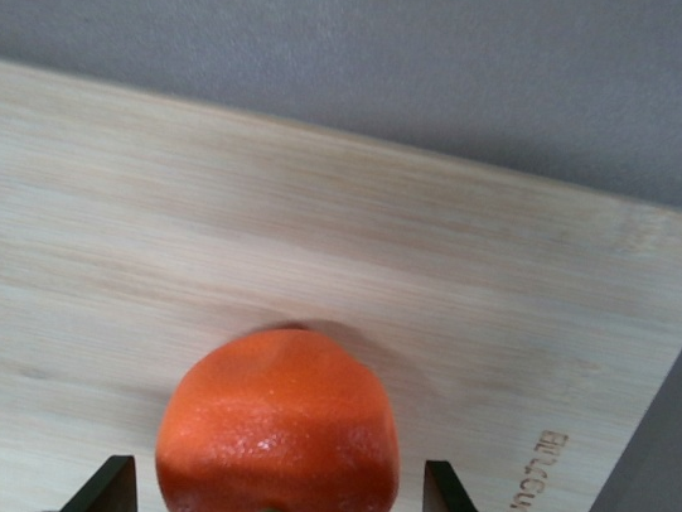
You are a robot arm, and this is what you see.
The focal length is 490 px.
Tell me the distance from the camera to the orange. Use millimetres. A rough figure will do. -> 127 mm
To line the tool tip up with the orange, do you move up or down in the image? -> up
